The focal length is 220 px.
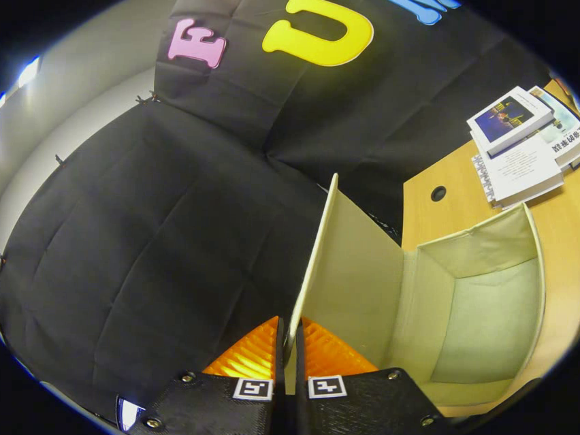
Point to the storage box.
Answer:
(488, 317)

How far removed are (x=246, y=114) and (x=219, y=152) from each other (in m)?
0.208

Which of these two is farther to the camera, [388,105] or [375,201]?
[375,201]

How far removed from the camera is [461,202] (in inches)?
17.71

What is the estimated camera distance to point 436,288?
0.958 feet

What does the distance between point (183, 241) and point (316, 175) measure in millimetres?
613

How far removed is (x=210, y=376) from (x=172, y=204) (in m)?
0.717

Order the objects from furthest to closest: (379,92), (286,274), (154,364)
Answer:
(286,274), (379,92), (154,364)

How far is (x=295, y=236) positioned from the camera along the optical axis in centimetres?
81.4

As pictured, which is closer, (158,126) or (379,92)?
(379,92)

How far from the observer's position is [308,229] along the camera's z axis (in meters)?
0.850

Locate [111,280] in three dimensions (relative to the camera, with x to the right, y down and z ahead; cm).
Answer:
(-53.1, 20.4, 47.8)

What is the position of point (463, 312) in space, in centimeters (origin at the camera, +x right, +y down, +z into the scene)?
(31.0, 18.6, 27.2)

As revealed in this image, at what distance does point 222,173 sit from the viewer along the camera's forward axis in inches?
31.31

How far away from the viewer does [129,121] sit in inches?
28.17

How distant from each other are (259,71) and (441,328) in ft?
3.133

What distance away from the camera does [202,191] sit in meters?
0.733

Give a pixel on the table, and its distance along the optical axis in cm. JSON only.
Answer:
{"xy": [447, 212], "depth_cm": 49.0}

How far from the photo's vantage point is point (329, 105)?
663 mm
